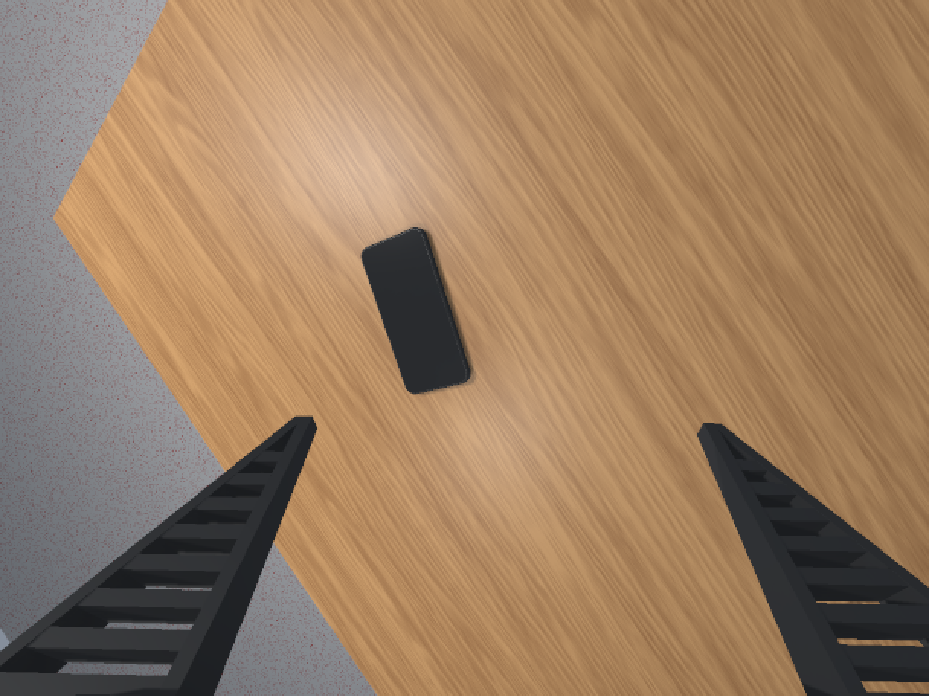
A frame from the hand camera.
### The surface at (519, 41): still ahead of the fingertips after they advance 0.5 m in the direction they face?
no

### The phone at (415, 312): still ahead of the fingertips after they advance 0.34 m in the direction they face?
no

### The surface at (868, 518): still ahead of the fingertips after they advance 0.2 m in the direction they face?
no

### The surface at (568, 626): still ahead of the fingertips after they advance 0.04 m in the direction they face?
yes

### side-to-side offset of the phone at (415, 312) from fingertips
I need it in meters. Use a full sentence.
With respect to the gripper tips, the lateral displacement of the phone at (415, 312) is 0.079 m to the left.

